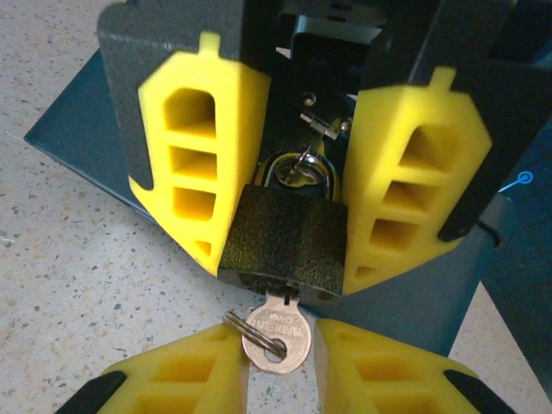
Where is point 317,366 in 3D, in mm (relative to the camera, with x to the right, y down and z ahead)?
(11, 41, 88)

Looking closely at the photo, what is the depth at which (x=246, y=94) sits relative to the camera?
0.062 m

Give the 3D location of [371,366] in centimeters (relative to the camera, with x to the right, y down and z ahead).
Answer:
(2.0, 3.4, 7.2)

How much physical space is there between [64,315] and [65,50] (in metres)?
0.220

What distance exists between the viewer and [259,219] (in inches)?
3.21

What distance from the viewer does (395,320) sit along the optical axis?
116 mm

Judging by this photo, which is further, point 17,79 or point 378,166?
point 17,79

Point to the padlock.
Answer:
[284, 242]

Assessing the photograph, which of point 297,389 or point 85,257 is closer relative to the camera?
point 85,257

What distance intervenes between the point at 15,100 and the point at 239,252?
9.63 inches

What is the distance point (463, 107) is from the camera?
0.181ft

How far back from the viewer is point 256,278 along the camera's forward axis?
8.2cm

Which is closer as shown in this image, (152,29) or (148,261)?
(152,29)

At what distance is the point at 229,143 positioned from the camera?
0.211 ft

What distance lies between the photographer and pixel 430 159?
0.065 metres

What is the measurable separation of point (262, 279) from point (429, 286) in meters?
0.071

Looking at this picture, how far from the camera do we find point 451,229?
72 mm

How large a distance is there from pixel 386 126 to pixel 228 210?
0.122 ft
